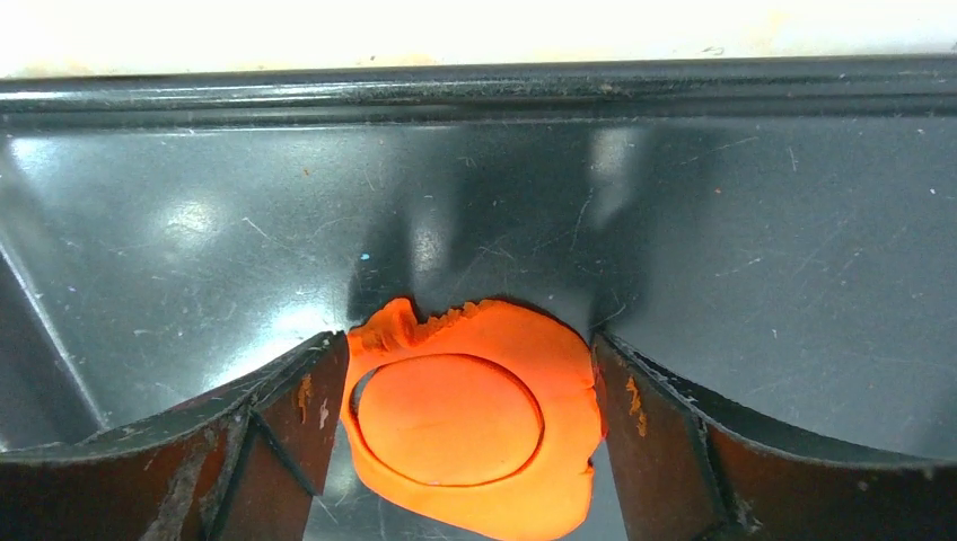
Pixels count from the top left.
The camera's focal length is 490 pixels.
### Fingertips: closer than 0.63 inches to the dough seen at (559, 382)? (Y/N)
N.

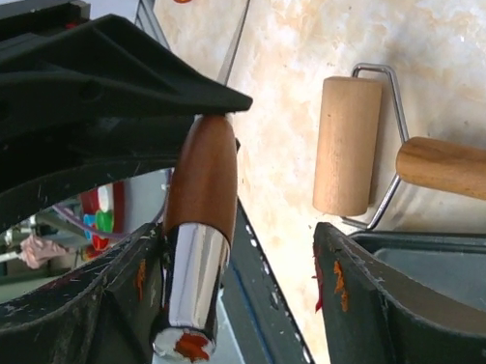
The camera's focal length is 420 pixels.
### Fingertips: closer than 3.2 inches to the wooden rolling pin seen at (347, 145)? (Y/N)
N.

